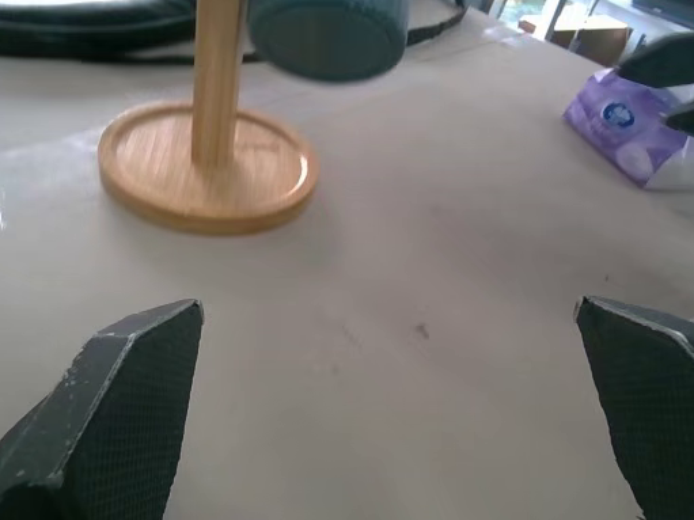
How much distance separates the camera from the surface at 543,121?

498 mm

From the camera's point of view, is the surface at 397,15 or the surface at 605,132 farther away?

The surface at 605,132

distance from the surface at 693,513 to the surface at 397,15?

209 mm

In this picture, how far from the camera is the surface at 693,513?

65 mm

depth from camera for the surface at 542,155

441 mm

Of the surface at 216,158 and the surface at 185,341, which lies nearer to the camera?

The surface at 185,341

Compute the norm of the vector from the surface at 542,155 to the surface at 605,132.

58 mm

